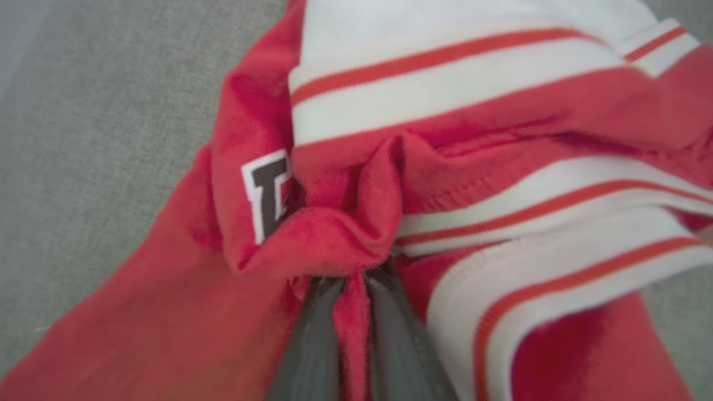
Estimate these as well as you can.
**Question:** Tell me the distance from the viewpoint to the spot at [140, 33]. Answer in centimetres.
**Answer:** That's 11.5 cm.

**Question:** depth of the spot at [132, 86]
Answer in centimetres.
**Answer:** 11.0 cm.

**Question:** Tell me the distance from the camera to the spot at [81, 28]. Answer in centimetres.
**Answer:** Around 11.7 cm.

**Question:** How far is the spot at [122, 75] from me, looking through this camera (centimetres)?
**Answer:** Depth: 11.1 cm.

**Question:** Give the 3D distance separating the spot at [95, 191] and the spot at [91, 117]. Answer in centimetres.
**Answer:** About 3.3 cm.

**Question:** What's the range from the camera to the spot at [122, 121] (centimetres)?
**Answer:** It's roughly 10.7 cm from the lens.

**Question:** The spot at [95, 191]: less than 20 cm from camera? Yes or no?
**Answer:** yes

